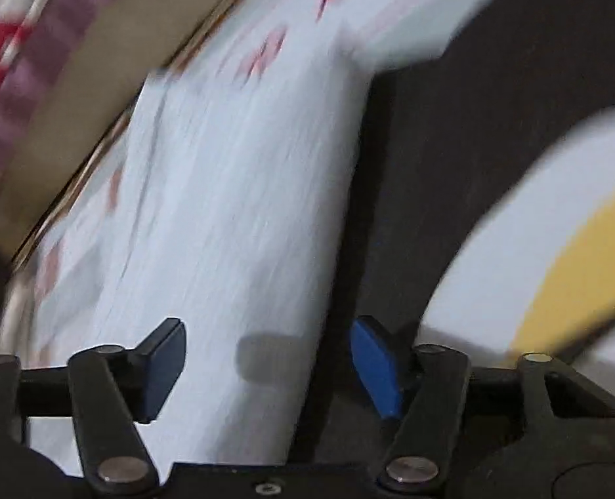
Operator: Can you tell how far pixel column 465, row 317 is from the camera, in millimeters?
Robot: 150 mm
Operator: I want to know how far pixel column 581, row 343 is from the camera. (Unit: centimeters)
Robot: 12.4 cm
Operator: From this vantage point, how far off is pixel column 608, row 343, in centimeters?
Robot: 11.9 cm
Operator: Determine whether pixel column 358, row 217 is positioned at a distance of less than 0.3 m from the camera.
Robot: yes
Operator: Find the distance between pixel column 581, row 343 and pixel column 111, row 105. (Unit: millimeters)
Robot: 440 mm
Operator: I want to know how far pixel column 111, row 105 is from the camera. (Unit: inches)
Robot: 16.9 in
